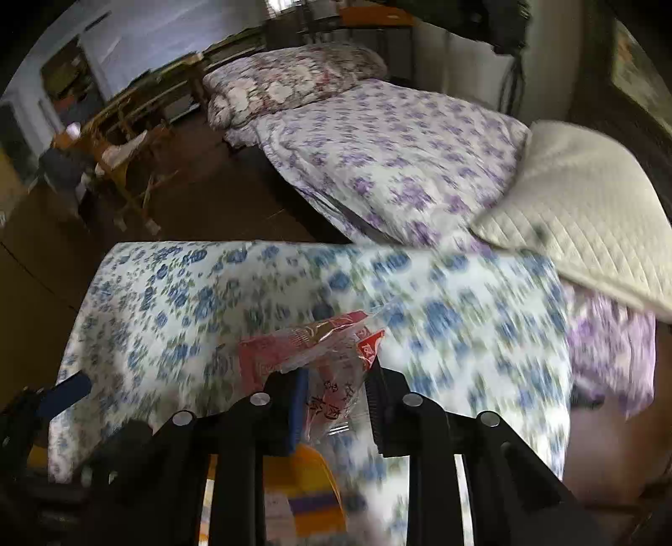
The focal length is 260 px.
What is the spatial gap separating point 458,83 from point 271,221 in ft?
3.640

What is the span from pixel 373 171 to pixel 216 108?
79.9 cm

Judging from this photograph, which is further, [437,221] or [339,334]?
[437,221]

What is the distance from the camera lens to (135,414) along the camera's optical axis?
138mm

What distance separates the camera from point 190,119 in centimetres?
213.4

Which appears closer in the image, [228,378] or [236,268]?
[228,378]

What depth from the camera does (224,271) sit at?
19.3 cm

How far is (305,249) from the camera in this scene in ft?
0.637

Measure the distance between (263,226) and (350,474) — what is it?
3.206ft

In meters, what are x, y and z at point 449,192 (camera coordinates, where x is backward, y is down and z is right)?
(-0.411, -0.168, 0.200)

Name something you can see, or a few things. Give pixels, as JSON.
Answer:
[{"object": "crumpled red-and-clear wrapper", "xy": [310, 349]}]

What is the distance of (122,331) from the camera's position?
18.1 cm

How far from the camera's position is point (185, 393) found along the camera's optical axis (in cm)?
14.6

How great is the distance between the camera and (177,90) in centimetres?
119.7

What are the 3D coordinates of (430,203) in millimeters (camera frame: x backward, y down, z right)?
(-406, -143, 159)

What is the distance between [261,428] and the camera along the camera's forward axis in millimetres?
67

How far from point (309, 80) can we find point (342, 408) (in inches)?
45.25
